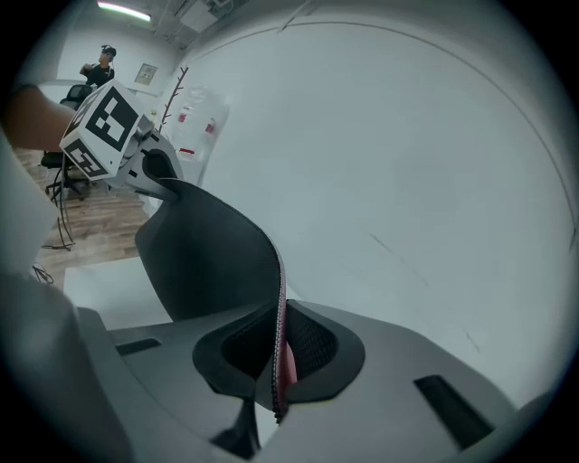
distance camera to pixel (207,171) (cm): 84.6
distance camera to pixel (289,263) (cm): 62.0
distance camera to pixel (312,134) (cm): 49.4
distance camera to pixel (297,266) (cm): 60.5
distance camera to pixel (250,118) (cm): 62.5
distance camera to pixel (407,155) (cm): 34.9
